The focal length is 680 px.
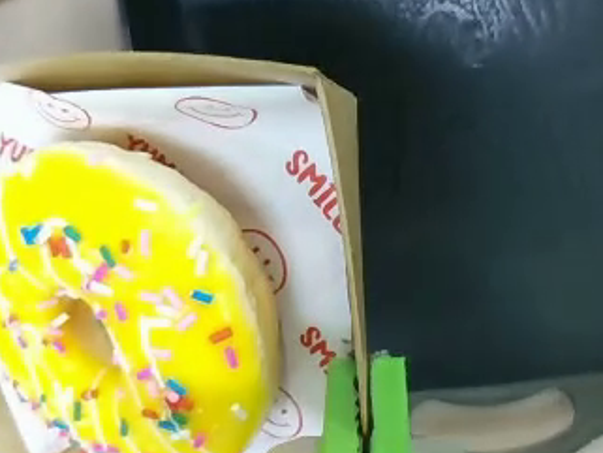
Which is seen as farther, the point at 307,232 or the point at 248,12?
the point at 248,12

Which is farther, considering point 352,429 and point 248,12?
point 248,12

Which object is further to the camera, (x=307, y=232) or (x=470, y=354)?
(x=470, y=354)

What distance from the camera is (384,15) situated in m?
0.276

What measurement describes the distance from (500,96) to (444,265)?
8.3cm

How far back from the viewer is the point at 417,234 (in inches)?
12.12

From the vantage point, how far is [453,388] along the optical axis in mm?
334

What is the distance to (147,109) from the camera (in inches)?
5.71

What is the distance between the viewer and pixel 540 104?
28.0 cm

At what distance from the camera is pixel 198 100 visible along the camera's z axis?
0.142 metres

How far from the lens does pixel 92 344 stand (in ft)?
0.551

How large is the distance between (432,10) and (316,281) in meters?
0.167

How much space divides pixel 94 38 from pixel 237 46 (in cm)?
7.1

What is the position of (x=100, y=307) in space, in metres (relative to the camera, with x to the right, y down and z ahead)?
(-0.047, 0.019, 0.152)

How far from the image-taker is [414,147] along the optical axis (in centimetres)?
29.4

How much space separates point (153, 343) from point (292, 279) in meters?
0.035

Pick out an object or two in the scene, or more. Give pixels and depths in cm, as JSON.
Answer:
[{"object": "cardboard box", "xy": [335, 151], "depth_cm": 13.5}, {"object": "yellow donut", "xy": [119, 312], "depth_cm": 15.0}, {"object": "black tray", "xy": [504, 29], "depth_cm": 27.1}]

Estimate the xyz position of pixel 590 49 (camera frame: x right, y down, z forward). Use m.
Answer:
(0.124, -0.076, 0.269)
